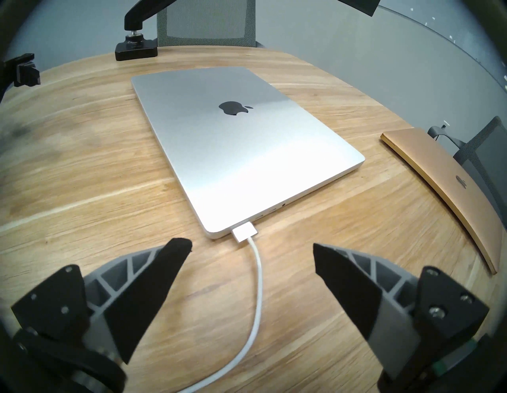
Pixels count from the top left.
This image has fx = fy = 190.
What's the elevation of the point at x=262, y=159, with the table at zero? 17mm
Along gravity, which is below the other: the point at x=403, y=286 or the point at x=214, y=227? The point at x=214, y=227
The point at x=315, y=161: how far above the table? 17mm
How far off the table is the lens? 146mm
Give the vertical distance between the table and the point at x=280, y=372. 0mm
